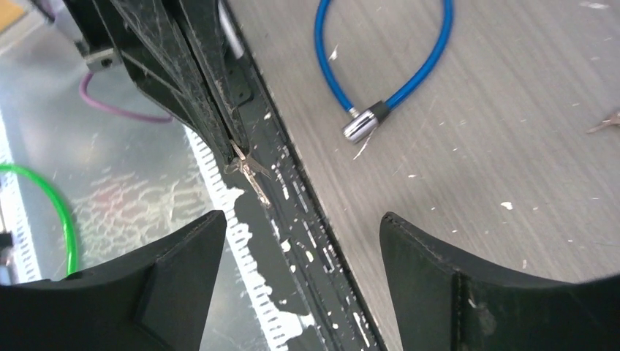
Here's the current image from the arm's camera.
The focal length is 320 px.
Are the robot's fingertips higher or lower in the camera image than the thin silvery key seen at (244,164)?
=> Lower
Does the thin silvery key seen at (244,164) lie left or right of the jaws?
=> Left
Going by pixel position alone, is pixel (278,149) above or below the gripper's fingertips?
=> Above
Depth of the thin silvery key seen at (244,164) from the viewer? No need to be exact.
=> 7 inches
